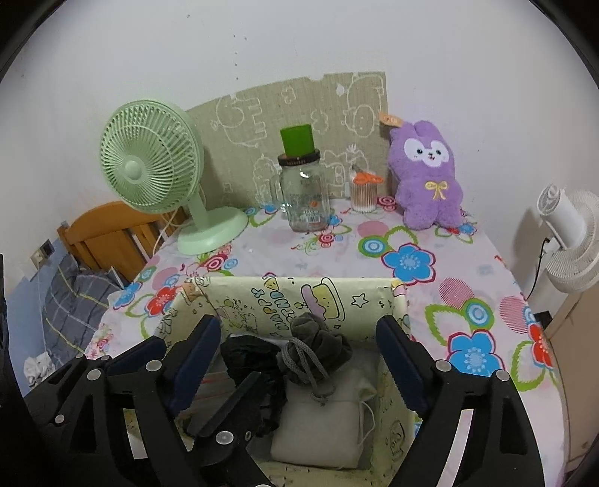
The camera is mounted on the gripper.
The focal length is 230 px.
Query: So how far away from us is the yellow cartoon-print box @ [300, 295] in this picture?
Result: 189 mm
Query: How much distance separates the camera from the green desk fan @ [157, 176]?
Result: 297 mm
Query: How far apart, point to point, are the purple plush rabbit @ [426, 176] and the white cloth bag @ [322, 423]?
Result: 388 mm
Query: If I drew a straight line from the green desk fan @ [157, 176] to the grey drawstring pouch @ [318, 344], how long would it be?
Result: 331 mm
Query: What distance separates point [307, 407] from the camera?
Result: 155 mm
